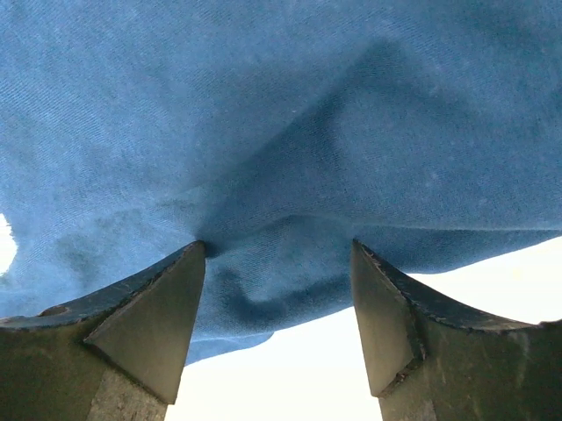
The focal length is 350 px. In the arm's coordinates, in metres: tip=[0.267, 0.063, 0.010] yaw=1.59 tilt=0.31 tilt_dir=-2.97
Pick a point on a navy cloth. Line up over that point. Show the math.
Navy cloth: pixel (274, 132)
Where the gripper would land: (276, 243)
Gap right in the picture ~ 0.000 m
Gap up in the picture ~ 0.049 m
Picture right, in the arm's axes = (cos(yaw), sin(yaw)) = (cos(1.59), sin(1.59)) = (-0.019, 1.000)
Picture up, in the arm's axes = (-sin(yaw), cos(yaw)) = (-1.000, -0.019)
Move = gap right * picture right + gap up * picture up = 0.000 * (-0.019, 1.000) + 0.049 * (-1.000, -0.019) = (-0.049, -0.001) m
Target = tip + move = (0.267, 0.063) + (-0.049, -0.001) = (0.218, 0.062) m
Length of the move = sqrt((-0.049)**2 + (-0.001)**2) = 0.049 m
Lined up before the move (within 0.02 m)? 0.049 >= 0.02, so no
